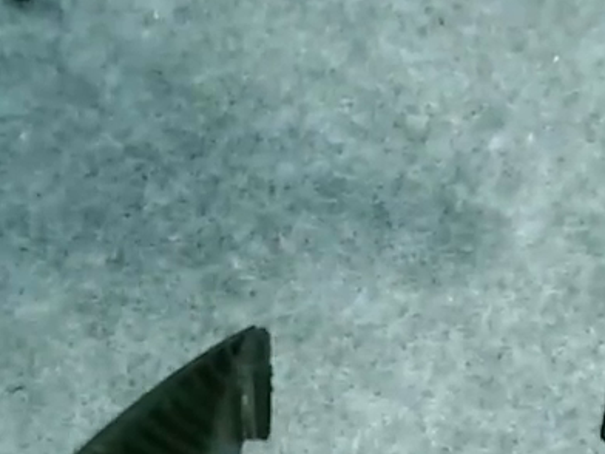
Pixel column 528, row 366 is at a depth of one hundred fifty-one millimetres.
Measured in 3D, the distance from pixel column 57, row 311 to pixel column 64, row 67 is fifty millimetres.
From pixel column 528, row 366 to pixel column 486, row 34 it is seventy-two millimetres.
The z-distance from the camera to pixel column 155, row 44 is one hundred forty-three millimetres.
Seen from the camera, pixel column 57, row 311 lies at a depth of one hundred forty-nine millimetres.
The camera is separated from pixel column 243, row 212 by one hundred forty-six millimetres.
